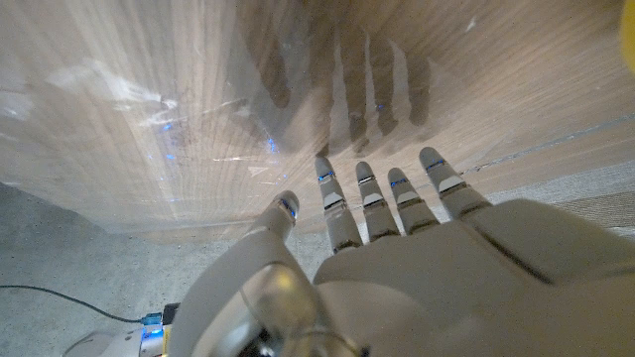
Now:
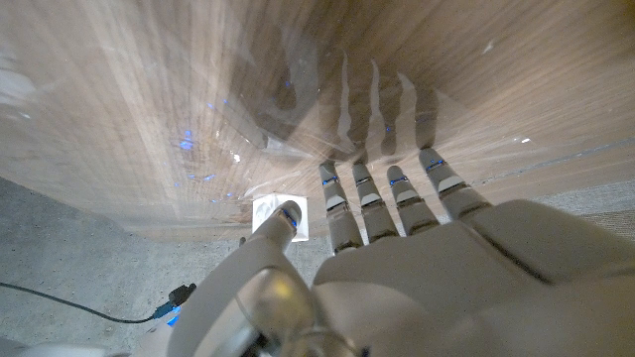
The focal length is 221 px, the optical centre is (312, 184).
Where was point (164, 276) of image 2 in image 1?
[165, 277]
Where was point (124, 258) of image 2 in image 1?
[124, 260]
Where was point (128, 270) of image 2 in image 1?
[129, 272]
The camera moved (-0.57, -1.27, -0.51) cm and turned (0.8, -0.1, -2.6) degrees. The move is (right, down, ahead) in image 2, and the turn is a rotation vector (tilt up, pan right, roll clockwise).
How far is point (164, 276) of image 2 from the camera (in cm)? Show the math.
In image 1: (165, 277)
Lens distortion: small, but non-square pixels can throw off triangulation
Depth by eye ~ 83.2 cm
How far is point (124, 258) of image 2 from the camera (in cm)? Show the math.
In image 1: (124, 260)
Lens distortion: small
Without the rotation = (124, 260) rotated by (-0.8, 0.1, 2.6) degrees = (120, 255)
Parallax in x = 120 - 124 = -4 px, too small to triangulate
Depth by eye ~ 80.7 cm
